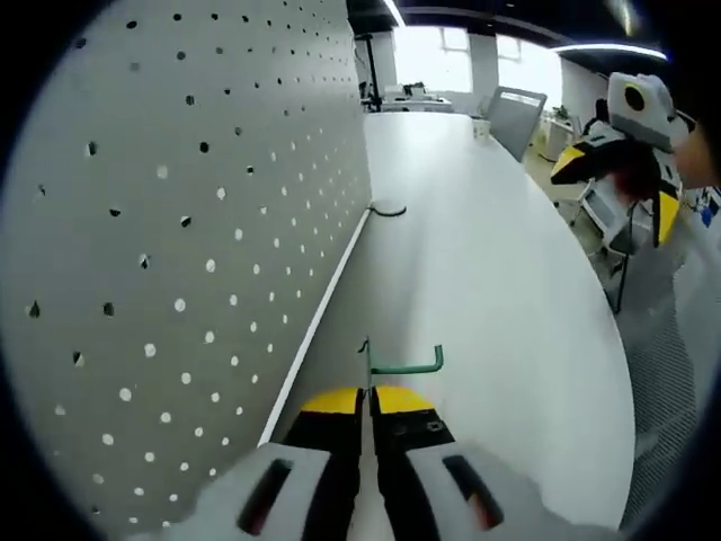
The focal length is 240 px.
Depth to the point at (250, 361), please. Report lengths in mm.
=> Around 133 mm.
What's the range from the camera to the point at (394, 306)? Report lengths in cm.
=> 23.2 cm, roughly.
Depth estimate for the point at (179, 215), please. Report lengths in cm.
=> It's 7.7 cm away.
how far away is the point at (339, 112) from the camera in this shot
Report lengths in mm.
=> It's roughly 213 mm from the lens.
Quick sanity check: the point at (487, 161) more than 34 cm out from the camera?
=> yep
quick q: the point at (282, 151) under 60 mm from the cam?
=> nope
